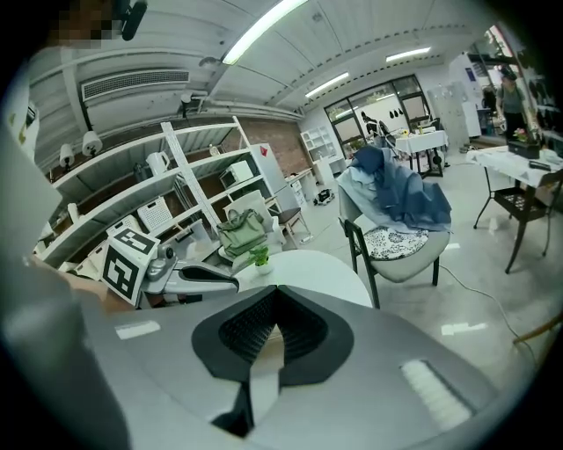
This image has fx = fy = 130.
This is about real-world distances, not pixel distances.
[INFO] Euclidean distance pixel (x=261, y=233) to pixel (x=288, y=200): 1.23 m
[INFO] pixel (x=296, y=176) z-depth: 2.65 m
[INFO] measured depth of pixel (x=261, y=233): 1.20 m
